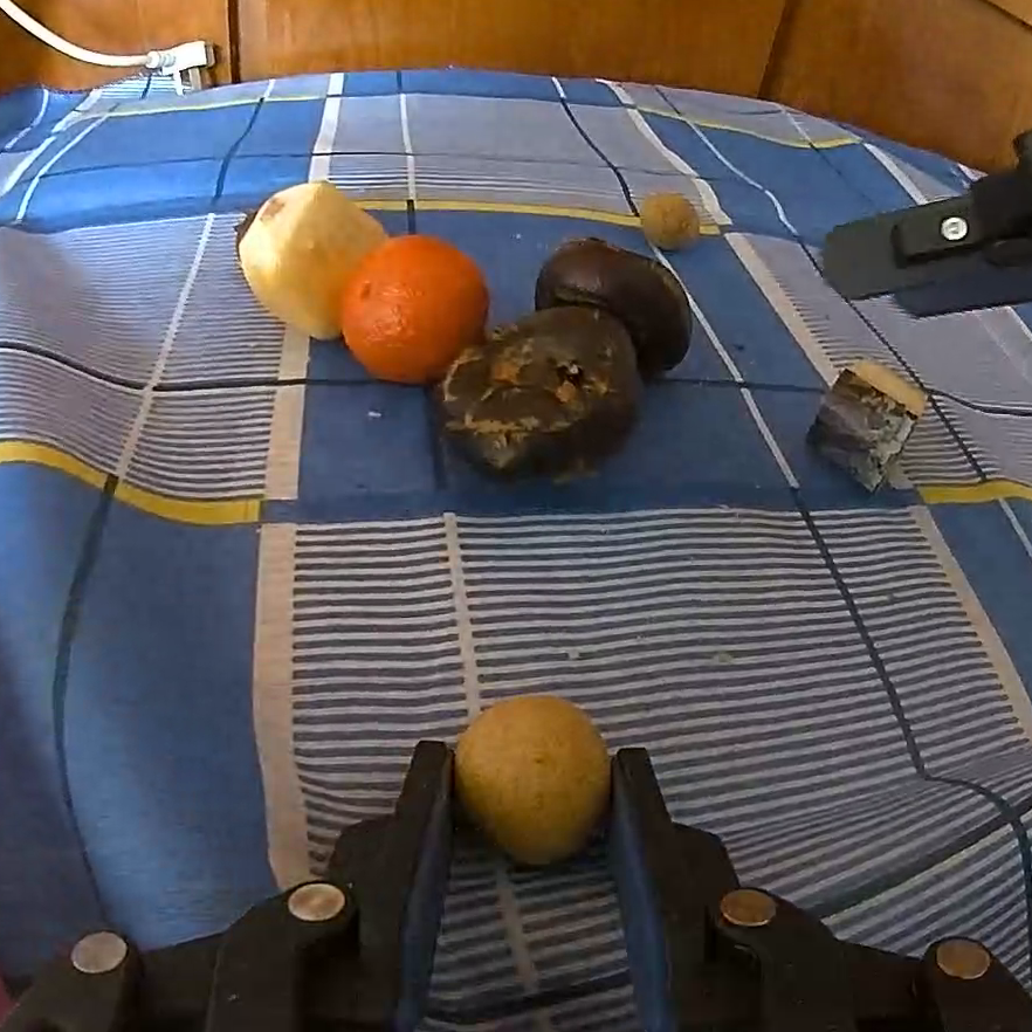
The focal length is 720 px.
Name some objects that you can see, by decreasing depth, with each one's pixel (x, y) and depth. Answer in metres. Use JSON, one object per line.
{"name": "white power plug", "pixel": [190, 66], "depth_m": 0.324}
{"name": "dark brown chestnut", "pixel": [641, 291], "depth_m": 0.176}
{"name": "pale yellow fruit", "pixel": [298, 253], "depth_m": 0.166}
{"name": "dark brown chestnut", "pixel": [556, 389], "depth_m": 0.153}
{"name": "pale yellow fruit", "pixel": [532, 772], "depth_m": 0.105}

